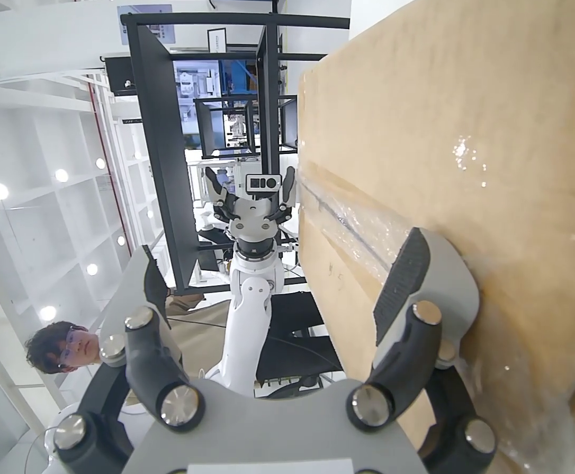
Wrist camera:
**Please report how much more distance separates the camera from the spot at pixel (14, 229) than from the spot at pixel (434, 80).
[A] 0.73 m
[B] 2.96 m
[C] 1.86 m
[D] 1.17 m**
B

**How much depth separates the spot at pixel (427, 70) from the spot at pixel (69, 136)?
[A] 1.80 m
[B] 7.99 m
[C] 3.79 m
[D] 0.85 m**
C

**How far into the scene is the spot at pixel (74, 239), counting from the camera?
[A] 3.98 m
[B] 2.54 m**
A

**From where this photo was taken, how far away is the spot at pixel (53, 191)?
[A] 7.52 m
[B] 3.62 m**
B

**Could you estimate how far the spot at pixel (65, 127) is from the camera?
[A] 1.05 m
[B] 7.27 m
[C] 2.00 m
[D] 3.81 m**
D

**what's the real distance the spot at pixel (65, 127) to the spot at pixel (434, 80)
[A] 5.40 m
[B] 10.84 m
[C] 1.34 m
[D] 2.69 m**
A

